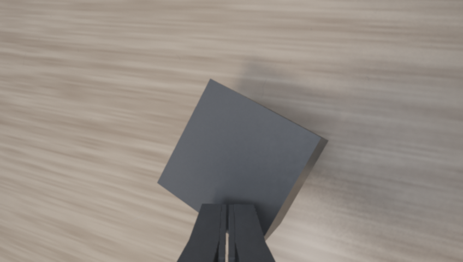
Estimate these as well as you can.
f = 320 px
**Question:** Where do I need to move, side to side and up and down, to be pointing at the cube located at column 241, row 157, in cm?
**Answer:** 0.6 cm right and 2.6 cm up should do it.

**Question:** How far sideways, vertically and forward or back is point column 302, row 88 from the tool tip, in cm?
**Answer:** Shift 4.6 cm right, 5.3 cm up and 7.0 cm forward.

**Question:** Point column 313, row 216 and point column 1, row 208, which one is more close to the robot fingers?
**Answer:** That's point column 313, row 216.

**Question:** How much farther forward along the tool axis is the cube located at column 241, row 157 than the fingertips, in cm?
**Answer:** The cube located at column 241, row 157 is 1.2 cm ahead.

